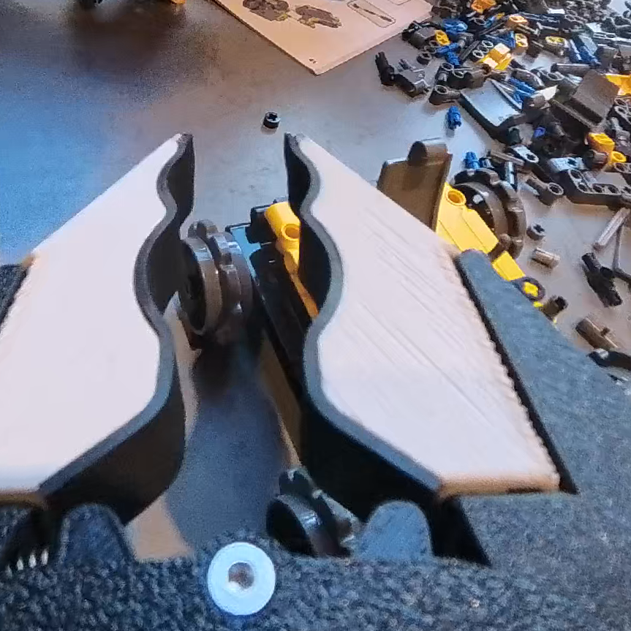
Say the depth of the surface at <193, 310>. (Unit: m) Number only.

0.184

Compared with the grey gear at <217, 286>, is the surface at <461, 390> closer to the camera? Return a boolean.

true

depth of the grey table at <122, 77>
(Unit: m) Number only.

0.251

